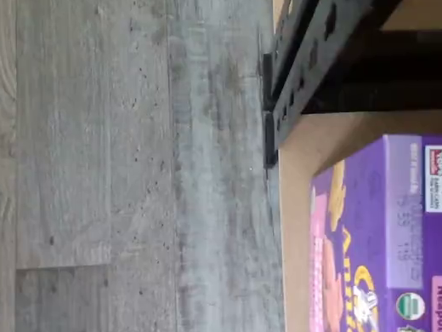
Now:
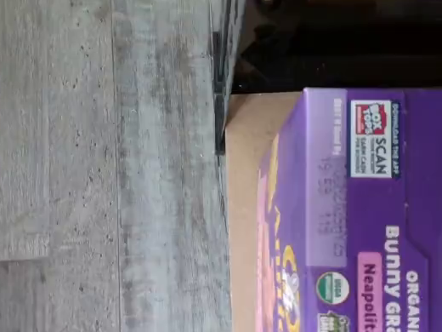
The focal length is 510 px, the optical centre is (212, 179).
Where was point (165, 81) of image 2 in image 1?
[217, 99]
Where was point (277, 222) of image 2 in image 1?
[346, 243]
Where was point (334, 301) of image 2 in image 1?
[412, 317]
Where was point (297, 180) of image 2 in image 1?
[373, 210]
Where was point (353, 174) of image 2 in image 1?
[427, 209]
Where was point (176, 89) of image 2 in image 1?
[227, 107]
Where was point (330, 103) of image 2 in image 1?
[407, 148]
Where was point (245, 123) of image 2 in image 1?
[297, 142]
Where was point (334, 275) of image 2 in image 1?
[412, 295]
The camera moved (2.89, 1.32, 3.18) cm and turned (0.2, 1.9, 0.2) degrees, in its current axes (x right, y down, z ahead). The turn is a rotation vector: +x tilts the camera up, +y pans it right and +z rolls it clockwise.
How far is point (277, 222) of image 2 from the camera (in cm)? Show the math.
Match in image 1: (346, 243)
Lens distortion: small
Without the rotation = (346, 243) rotated by (-0.2, -1.9, -0.2) degrees = (328, 244)
Disparity in x = 328 - 277 = 51 px
Pixels from centre = 328 - 212 = 116 px
Depth = (focal length × move right - pixels from centre × move ahead) / disparity = (510 × 2.89 - 116 × 3.18) / 51 = (1473.9 - 368.88) / 51 = 1105.02 / 51 = 21.7 cm
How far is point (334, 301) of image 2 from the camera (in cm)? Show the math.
Match in image 1: (412, 317)
Lens distortion: small
Without the rotation = (412, 317) rotated by (-0.2, -1.9, -0.2) degrees = (393, 317)
Disparity in x = 393 - 334 = 59 px
Pixels from centre = 393 - 212 = 181 px
Depth = (focal length × move right - pixels from centre × move ahead) / disparity = (510 × 2.89 - 181 × 3.18) / 59 = (1473.9 - 575.58) / 59 = 898.32 / 59 = 15.2 cm
